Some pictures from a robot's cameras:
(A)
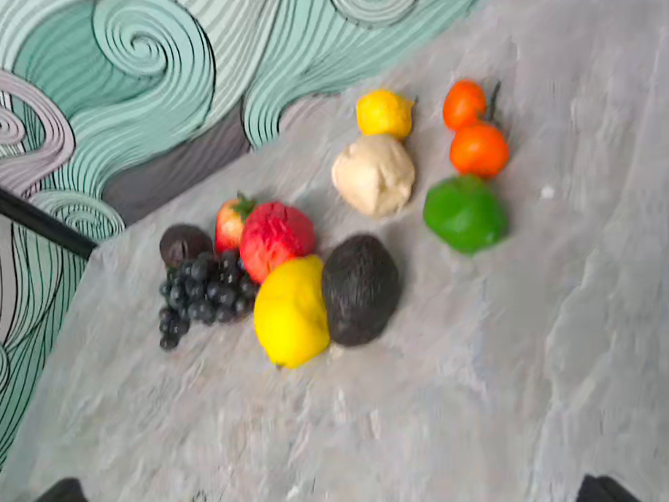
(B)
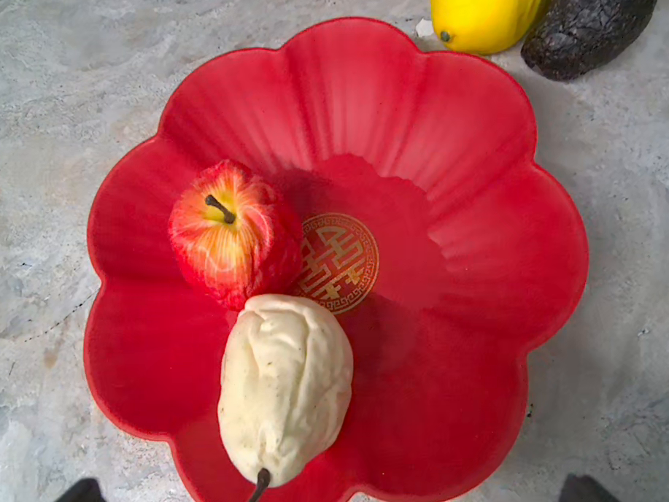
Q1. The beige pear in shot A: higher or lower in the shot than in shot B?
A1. higher

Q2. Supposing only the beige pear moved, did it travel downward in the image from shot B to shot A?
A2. no

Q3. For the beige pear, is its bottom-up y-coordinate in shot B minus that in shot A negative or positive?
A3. negative

